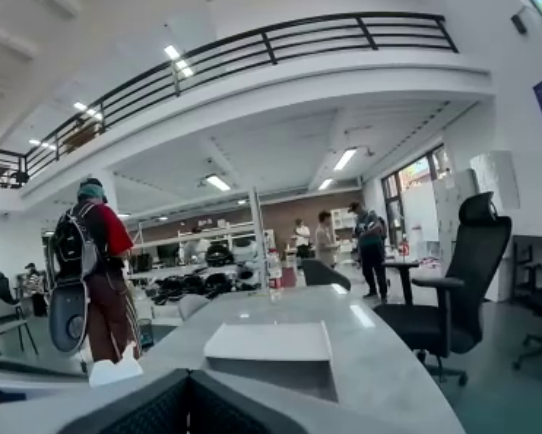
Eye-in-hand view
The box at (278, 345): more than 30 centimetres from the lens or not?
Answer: yes
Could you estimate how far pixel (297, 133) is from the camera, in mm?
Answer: 3718 millimetres
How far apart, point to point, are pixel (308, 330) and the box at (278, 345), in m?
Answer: 0.087 metres
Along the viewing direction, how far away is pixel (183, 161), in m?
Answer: 3.717 metres
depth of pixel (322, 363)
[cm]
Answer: 35.1 centimetres
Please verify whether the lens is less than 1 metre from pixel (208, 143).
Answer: no
